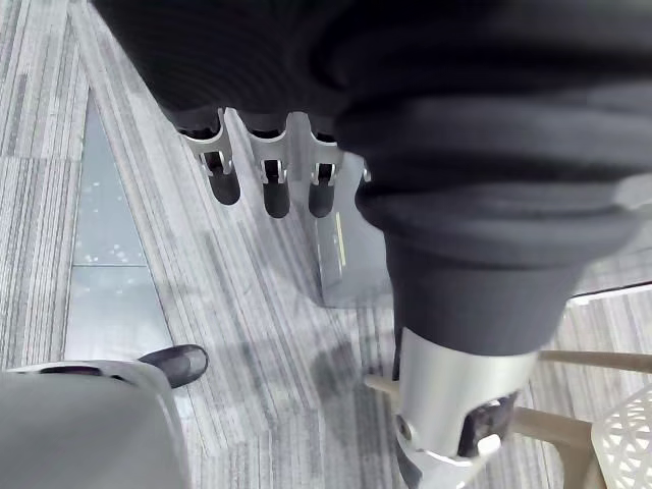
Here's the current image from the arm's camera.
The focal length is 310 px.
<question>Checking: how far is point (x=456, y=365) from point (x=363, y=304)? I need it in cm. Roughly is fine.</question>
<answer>62cm</answer>
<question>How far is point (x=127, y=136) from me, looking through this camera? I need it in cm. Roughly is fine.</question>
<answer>62cm</answer>
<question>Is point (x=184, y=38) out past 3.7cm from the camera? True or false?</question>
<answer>True</answer>
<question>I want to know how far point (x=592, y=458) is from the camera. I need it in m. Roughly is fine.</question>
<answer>0.29m</answer>
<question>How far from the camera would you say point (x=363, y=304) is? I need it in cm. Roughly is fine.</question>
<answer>67cm</answer>
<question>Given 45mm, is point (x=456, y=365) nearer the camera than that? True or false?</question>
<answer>False</answer>
